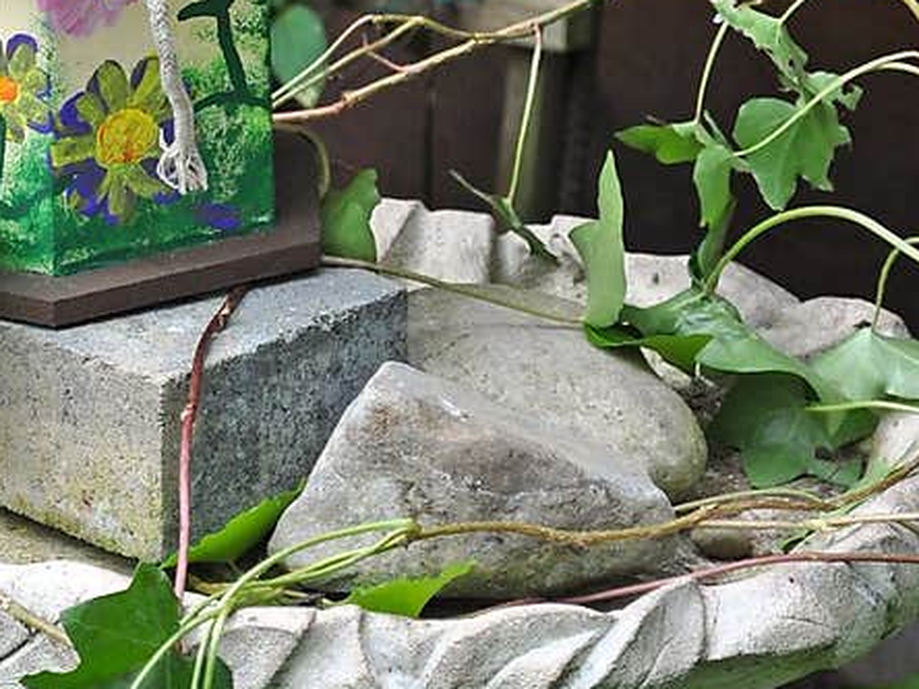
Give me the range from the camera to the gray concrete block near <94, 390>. Roughly 49.7 in
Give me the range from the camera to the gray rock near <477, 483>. Roughly 49.0 in
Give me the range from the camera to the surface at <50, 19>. Roughly 49.9 in
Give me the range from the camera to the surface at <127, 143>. Roughly 51.0 in
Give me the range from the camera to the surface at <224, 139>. Roughly 52.0 in
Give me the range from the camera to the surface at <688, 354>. Roughly 52.9 in
